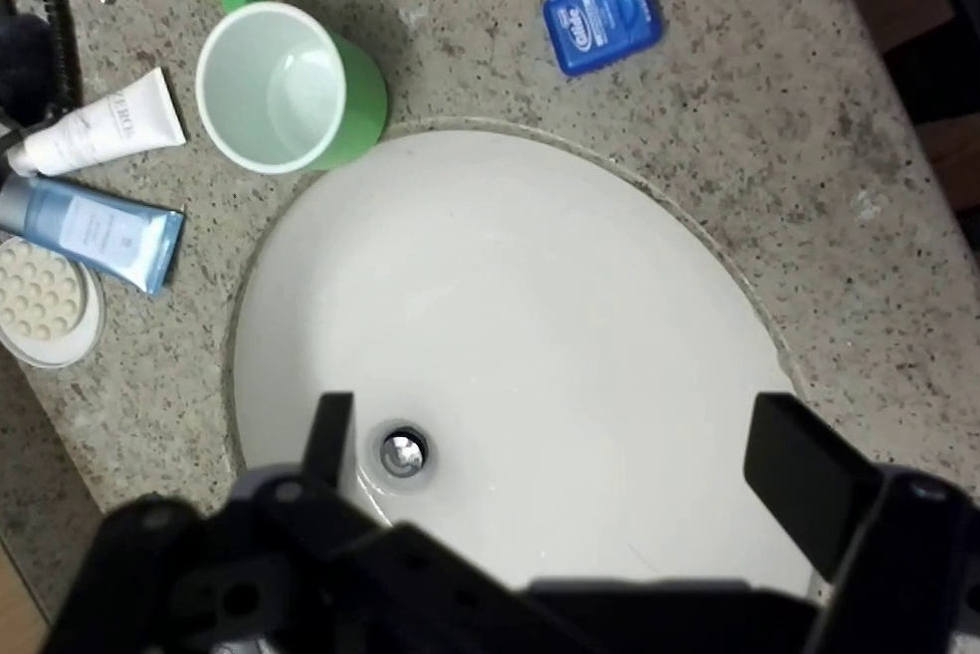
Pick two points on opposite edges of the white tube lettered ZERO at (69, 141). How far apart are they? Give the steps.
Actual size ≈ 11.3 cm
Opposite edges: (9, 163), (173, 104)
Apparent size = √((173 - 9)² + (163 - 104)²) = 174 px
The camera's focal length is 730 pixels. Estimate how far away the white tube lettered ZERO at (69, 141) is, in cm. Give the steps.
Distance from the camera = focal length · actual size / apparent size = 730 · 11.3 / 174 = 47.4 cm
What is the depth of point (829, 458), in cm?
12.9
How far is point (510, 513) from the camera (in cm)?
46.1
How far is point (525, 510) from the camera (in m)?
0.458
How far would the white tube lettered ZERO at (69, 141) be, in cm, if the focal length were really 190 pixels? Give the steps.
Distance from the camera = focal length · actual size / apparent size = 190 · 11.3 / 174 = 12.3 cm
